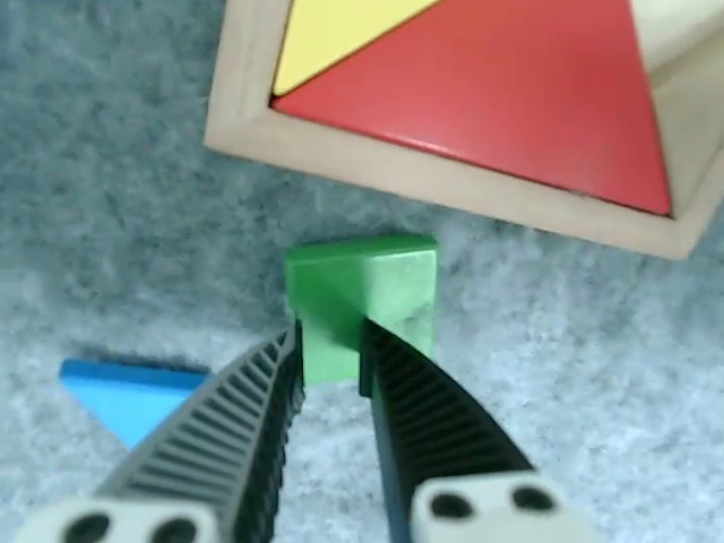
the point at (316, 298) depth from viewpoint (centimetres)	11
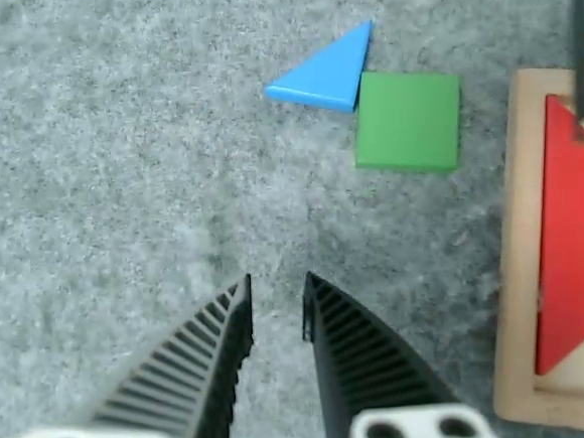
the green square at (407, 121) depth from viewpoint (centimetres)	14
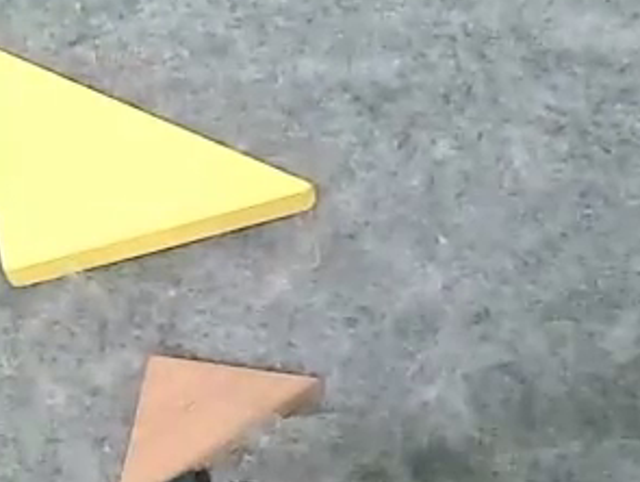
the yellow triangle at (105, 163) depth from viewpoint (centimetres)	22
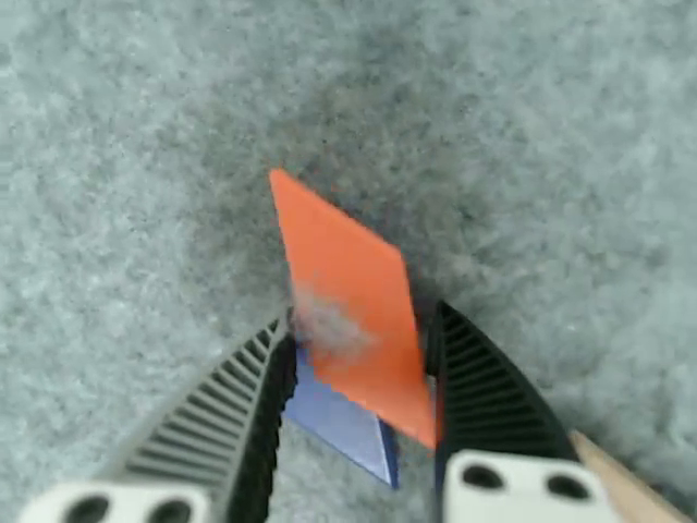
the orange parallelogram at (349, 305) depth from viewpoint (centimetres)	11
